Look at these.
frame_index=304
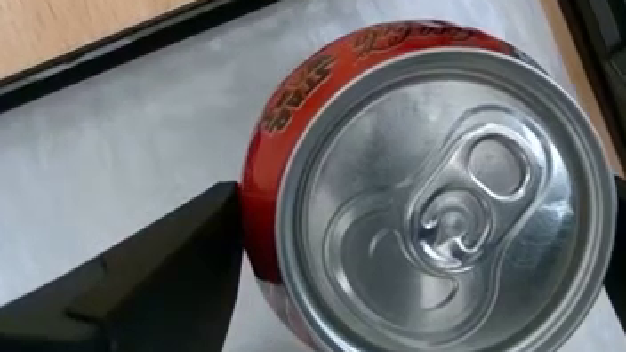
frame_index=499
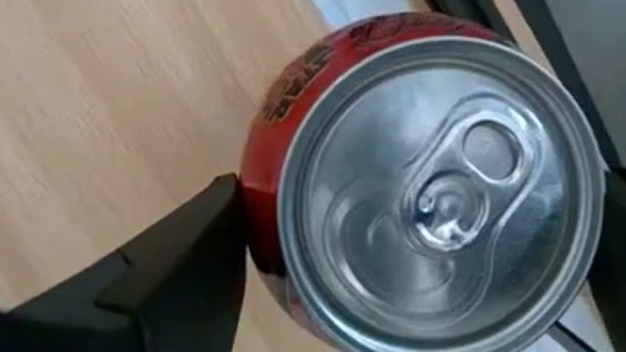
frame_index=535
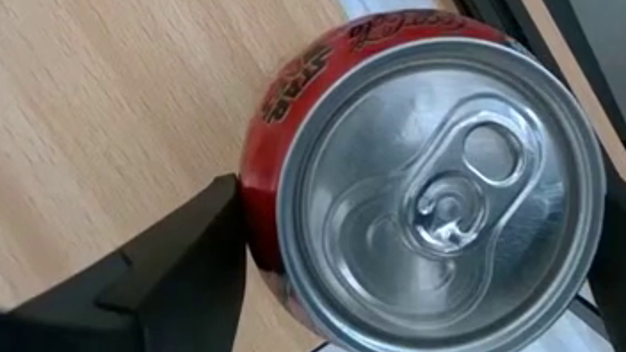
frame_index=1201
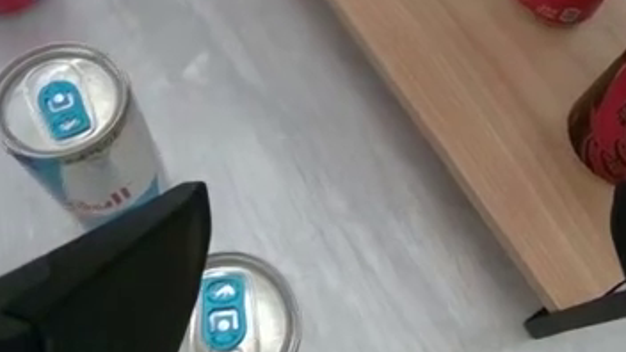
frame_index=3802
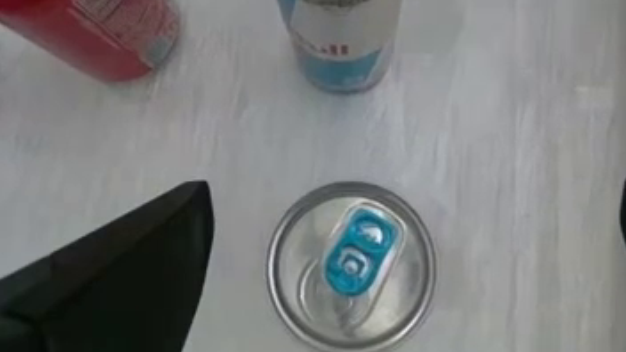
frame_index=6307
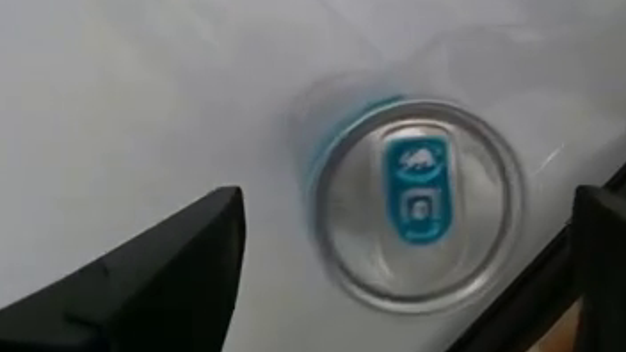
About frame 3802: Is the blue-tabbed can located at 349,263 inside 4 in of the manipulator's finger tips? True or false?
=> true
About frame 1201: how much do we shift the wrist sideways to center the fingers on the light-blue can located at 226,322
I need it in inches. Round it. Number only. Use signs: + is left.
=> +2
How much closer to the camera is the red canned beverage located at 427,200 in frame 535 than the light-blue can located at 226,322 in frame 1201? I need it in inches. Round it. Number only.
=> 4
